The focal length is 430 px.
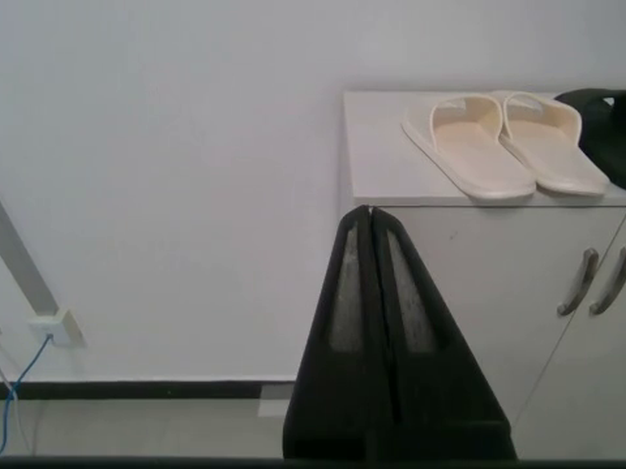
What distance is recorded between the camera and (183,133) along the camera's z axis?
0.546 metres

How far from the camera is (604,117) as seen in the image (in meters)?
0.397

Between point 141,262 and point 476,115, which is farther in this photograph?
point 141,262

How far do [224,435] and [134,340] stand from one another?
251mm

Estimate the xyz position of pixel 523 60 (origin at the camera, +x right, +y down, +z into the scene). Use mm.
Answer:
(249, -206, 494)

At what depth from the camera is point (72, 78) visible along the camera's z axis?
50.8cm

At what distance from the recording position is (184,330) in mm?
767

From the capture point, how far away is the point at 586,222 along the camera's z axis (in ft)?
1.076

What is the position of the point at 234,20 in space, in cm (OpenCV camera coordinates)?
(-8.4, -23.2, 47.1)

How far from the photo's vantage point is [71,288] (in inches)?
27.84

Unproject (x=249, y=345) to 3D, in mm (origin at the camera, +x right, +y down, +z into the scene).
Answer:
(-114, 204, 794)

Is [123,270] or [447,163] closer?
[447,163]

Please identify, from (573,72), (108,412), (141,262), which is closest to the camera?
(573,72)

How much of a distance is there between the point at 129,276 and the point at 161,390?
11.65 inches

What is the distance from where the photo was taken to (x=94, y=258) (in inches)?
26.32

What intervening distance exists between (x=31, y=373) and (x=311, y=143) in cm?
71.9

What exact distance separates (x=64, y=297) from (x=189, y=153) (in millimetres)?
359

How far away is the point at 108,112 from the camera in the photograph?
0.531m

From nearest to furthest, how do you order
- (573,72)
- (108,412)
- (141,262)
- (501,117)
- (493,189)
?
(493,189) → (501,117) → (573,72) → (141,262) → (108,412)

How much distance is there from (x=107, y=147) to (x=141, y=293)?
0.848ft

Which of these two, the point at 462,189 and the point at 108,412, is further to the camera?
the point at 108,412

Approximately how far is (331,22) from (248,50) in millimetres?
98

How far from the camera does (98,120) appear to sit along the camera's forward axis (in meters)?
0.537
